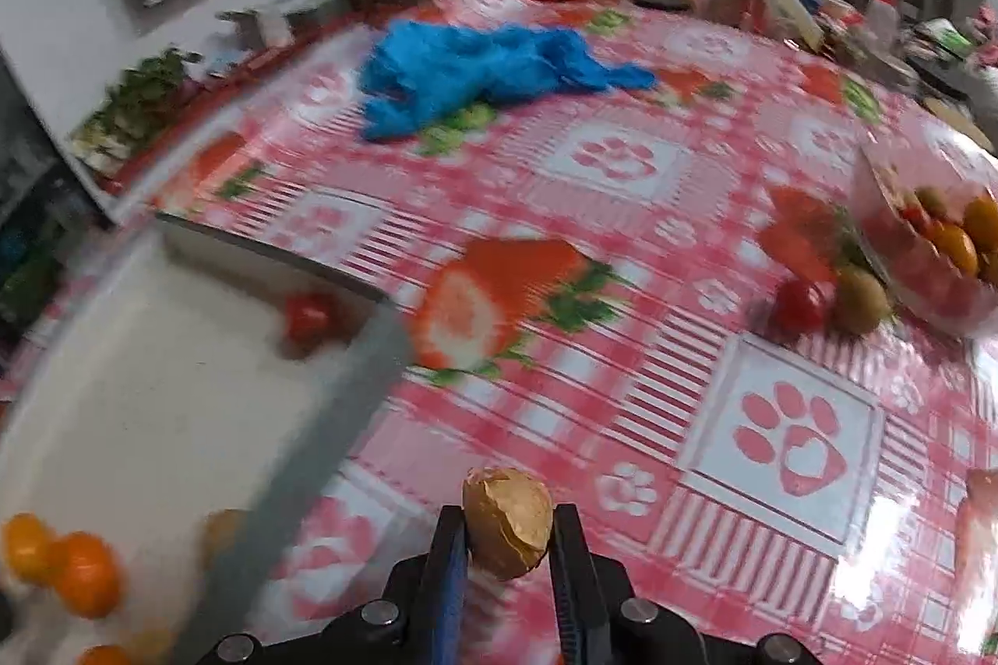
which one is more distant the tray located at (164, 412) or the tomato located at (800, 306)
The tray
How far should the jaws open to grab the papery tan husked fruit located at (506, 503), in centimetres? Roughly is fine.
About 2 cm
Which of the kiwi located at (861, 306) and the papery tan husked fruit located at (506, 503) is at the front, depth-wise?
The papery tan husked fruit
